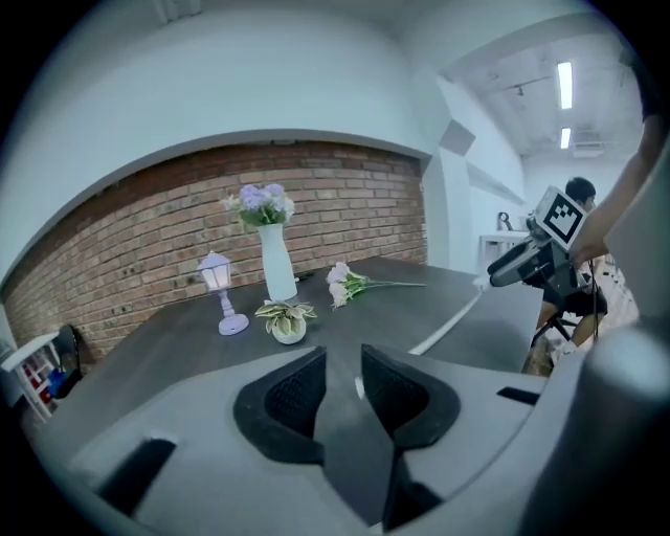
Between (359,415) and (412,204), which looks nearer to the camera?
(359,415)

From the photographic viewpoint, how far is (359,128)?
2.098ft

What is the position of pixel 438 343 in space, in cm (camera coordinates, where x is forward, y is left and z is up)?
(21.3, -15.7, -12.0)

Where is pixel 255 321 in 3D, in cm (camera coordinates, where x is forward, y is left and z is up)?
(35.8, 20.8, -13.4)

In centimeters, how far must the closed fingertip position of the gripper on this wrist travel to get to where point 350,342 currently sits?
16.4

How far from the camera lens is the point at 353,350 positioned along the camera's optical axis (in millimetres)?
238

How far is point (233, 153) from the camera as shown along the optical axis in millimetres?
558

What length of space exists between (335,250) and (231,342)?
2.136 feet

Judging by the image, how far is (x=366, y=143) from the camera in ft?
2.419

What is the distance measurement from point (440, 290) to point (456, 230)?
0.883 meters

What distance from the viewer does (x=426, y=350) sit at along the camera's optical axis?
207 millimetres

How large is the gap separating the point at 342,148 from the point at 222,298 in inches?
36.02

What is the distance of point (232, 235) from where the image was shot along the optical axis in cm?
63.1

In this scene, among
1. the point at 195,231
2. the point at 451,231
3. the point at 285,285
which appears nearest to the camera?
the point at 285,285

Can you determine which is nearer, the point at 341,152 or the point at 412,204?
the point at 341,152

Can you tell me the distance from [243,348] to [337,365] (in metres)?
0.191

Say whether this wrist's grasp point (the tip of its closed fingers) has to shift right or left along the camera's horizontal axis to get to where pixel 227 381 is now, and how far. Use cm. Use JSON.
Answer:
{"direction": "left", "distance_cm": 6.5}

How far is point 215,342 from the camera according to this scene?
0.900 ft

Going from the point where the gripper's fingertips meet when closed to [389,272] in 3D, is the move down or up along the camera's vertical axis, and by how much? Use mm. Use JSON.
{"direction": "up", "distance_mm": 37}

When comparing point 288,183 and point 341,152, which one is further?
point 341,152

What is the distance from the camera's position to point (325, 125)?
576 mm

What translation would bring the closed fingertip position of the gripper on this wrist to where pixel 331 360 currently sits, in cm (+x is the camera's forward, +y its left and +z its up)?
(11.2, 2.0, -8.8)

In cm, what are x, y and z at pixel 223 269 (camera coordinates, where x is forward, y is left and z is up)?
(29.5, 24.8, -0.2)

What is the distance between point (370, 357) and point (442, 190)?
3.986 feet

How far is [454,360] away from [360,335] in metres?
0.157

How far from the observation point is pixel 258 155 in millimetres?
606

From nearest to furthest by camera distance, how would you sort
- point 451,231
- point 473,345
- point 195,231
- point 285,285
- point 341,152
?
point 473,345
point 285,285
point 195,231
point 341,152
point 451,231
